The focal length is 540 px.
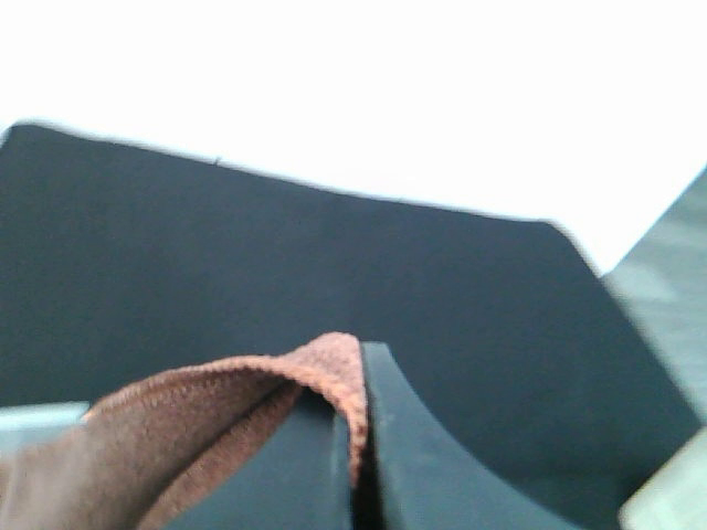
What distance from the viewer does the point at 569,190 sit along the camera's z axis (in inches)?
53.26

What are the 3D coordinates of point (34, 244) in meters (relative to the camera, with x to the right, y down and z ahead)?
(-0.434, 0.005, 0.755)

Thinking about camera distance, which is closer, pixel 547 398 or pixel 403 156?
pixel 547 398

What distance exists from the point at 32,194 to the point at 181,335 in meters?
0.333

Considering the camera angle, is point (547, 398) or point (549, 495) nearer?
point (549, 495)

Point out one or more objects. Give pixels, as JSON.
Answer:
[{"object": "reddish-brown towel", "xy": [211, 414]}]

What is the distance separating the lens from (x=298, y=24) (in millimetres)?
944

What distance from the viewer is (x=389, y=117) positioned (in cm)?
109.5

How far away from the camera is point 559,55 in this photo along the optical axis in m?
1.082

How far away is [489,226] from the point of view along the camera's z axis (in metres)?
1.233

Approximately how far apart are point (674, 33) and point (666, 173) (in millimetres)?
412

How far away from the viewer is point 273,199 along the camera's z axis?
1027 mm

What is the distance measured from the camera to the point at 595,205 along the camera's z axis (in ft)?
4.647

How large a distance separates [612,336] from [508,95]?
51.9 cm

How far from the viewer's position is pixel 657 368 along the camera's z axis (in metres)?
1.032

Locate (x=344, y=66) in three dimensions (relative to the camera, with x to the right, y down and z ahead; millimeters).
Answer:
(-13, -321, 1008)

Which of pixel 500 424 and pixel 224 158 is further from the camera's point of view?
pixel 224 158

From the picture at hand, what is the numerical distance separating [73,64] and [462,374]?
0.811 m
